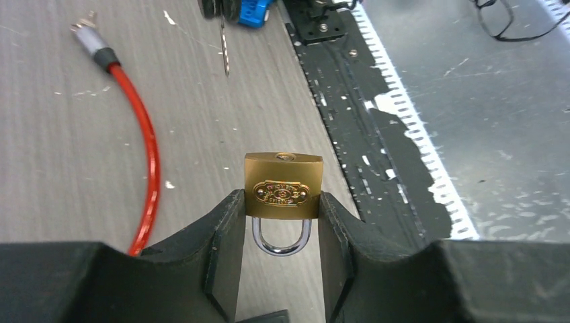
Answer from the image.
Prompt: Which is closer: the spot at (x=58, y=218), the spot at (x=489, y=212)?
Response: spot at (x=58, y=218)

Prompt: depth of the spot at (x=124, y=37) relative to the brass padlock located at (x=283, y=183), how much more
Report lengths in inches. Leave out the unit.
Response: 9.2

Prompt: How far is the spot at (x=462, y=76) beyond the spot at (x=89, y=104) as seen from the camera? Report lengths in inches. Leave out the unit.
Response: 3.6

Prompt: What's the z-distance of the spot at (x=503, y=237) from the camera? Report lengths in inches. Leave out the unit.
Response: 13.4

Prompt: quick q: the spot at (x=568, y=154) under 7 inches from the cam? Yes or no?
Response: no

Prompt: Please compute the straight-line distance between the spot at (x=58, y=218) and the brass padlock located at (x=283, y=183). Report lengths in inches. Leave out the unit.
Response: 10.8

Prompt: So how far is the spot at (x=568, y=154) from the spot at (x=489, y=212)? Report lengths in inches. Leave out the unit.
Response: 6.5

